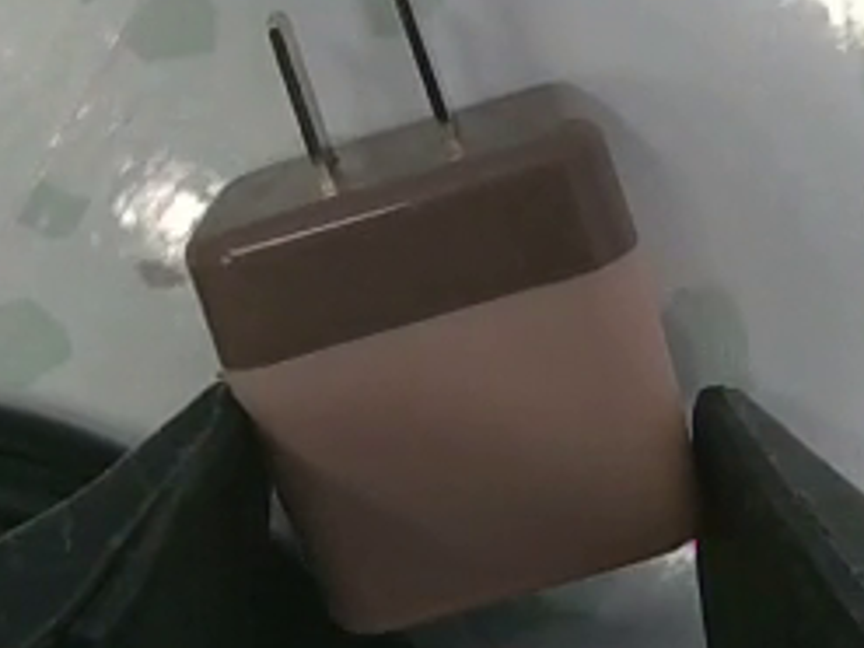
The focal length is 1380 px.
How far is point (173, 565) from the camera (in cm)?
9.8
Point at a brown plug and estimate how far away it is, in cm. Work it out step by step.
Position in the image: (449, 355)
Edge pixels: (221, 369), (633, 231)
Span in pixels = sqrt((633 - 221)^2 + (369 - 231)^2) = 434 px
Actual span ≈ 4.0 cm
Distance from the camera = focal length * actual span / span in pixels = 1380 * 4.0 / 434 = 12.7 cm
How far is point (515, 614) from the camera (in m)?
0.165
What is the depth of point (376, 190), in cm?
12.4
